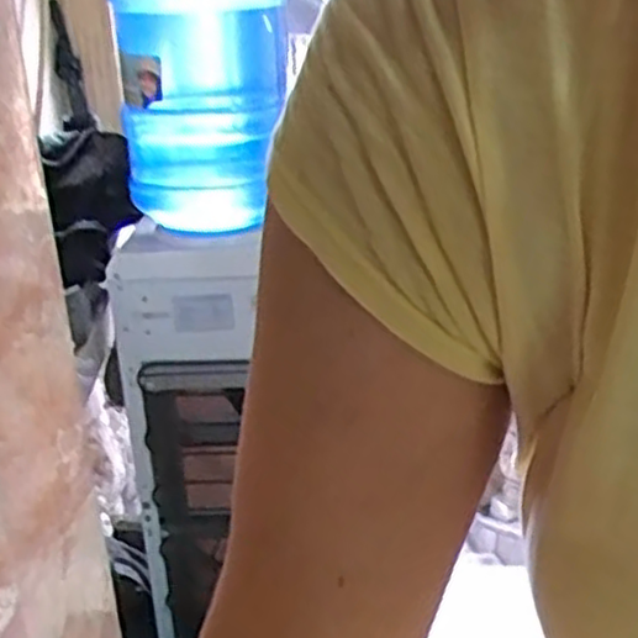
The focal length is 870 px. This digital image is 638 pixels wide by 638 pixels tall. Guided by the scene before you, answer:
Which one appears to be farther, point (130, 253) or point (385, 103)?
point (130, 253)

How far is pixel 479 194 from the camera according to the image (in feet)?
0.741

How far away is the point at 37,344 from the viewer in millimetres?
829

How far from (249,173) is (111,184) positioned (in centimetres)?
38.8

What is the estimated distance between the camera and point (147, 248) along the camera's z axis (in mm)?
1373

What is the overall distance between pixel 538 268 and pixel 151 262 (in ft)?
3.841

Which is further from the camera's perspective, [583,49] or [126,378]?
[126,378]

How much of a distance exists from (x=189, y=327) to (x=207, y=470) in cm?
35.4

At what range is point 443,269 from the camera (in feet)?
0.777

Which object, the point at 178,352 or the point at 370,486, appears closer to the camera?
the point at 370,486

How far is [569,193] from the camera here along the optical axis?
0.221m

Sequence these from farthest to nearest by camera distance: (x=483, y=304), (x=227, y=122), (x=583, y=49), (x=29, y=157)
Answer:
(x=227, y=122)
(x=29, y=157)
(x=483, y=304)
(x=583, y=49)

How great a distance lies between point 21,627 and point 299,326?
0.657 metres

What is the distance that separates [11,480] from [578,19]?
69.2 cm

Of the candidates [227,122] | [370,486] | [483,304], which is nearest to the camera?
[483,304]

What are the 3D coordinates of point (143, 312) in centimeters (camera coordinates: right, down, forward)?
(-26.4, -0.9, 132.1)

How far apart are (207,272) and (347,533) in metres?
1.109

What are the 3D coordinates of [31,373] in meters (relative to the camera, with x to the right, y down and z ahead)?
(-0.268, 0.051, 0.815)

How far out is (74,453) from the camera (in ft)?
2.972

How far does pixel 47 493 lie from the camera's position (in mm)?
844

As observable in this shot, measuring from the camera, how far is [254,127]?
1.165 meters

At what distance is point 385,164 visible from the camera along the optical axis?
23.3 cm

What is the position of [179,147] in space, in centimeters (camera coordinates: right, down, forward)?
(-19.0, -23.4, 120.1)
